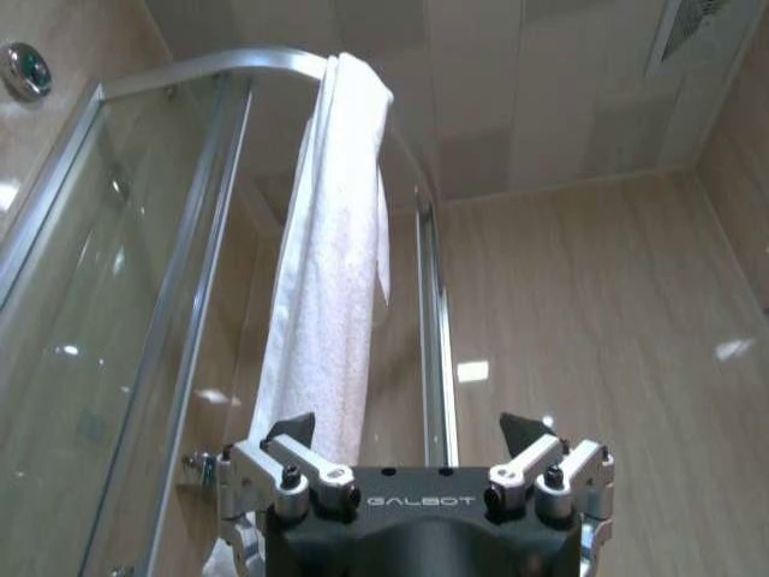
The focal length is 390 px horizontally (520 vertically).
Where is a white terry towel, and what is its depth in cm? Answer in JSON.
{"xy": [334, 249], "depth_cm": 65.0}
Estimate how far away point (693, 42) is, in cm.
136.2
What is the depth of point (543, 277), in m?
1.580
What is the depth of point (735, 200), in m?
1.515
